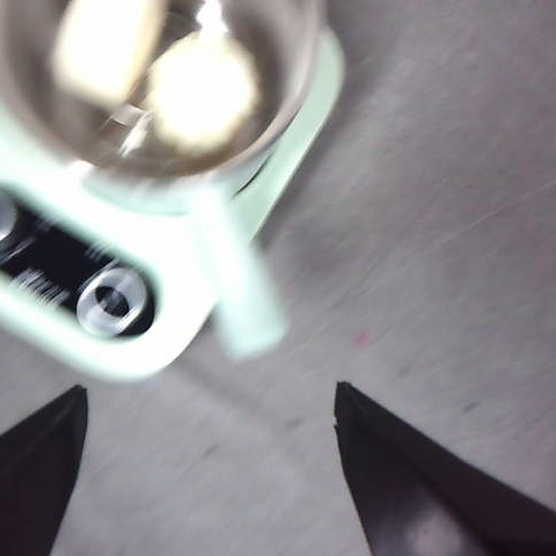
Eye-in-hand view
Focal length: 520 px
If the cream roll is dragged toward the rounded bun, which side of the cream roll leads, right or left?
right
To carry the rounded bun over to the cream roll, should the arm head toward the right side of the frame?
no
